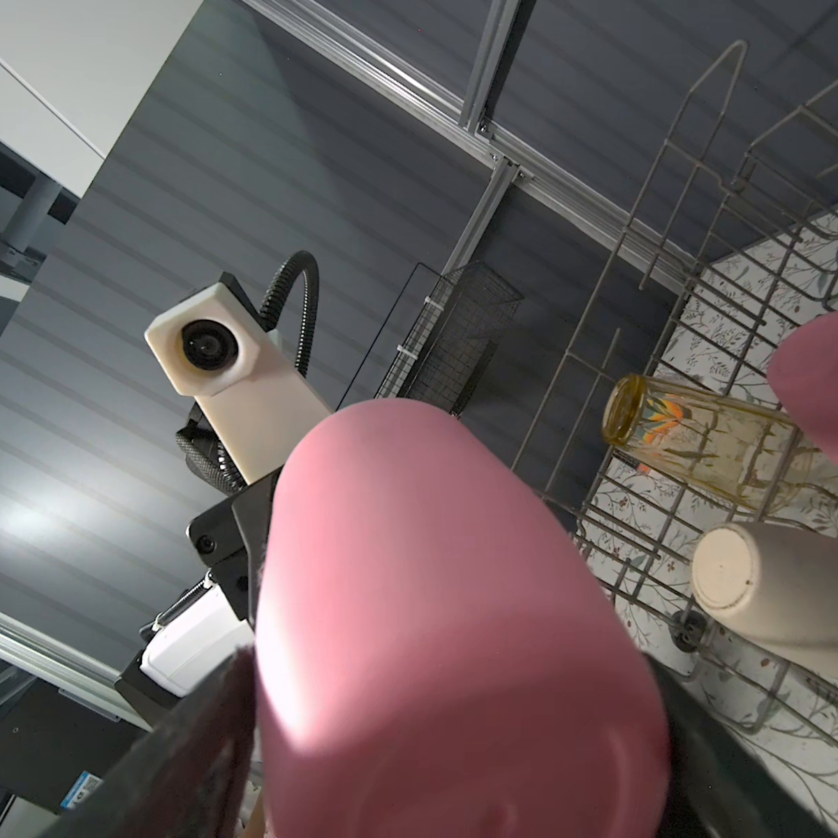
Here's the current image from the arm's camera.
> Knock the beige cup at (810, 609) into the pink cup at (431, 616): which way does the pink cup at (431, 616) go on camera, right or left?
Left
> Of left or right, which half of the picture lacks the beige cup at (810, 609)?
Left
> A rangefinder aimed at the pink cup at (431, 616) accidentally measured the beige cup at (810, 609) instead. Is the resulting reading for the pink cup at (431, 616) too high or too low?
Too high
